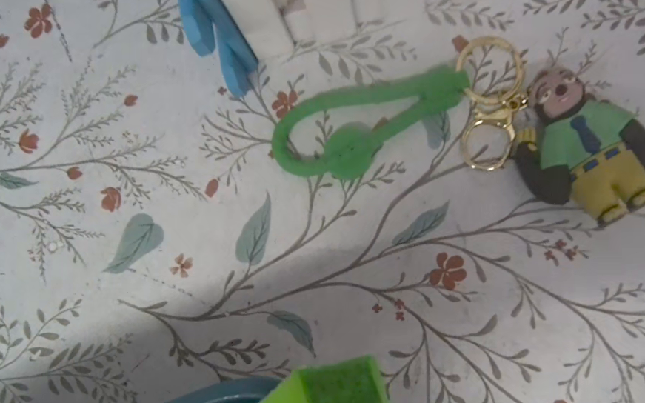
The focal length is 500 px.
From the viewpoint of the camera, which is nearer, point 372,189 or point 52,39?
point 372,189

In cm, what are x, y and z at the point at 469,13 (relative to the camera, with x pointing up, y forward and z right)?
(7.8, 24.1, 6.9)

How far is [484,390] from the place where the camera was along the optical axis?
201mm

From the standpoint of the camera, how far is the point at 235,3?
0.710 feet

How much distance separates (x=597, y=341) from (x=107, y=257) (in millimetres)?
230

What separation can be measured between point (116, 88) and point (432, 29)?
0.525ft

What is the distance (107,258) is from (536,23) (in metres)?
0.228

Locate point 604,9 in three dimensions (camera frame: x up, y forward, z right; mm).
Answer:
(78, 228, 126)

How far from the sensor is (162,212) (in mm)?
252

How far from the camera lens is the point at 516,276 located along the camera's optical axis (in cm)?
20.9

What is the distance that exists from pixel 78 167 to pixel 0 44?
82 mm

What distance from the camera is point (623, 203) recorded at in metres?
0.191

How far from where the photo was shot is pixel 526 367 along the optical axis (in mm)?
200

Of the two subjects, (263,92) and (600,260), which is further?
(263,92)

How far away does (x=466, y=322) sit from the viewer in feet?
0.686

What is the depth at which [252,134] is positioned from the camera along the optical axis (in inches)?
9.87

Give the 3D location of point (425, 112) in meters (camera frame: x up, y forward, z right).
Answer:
(0.035, 0.229, 0.047)

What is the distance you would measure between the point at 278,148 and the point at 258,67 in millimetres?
42

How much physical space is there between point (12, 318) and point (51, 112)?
101 mm

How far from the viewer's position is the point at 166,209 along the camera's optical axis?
0.252 meters

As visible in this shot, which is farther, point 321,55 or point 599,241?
point 321,55
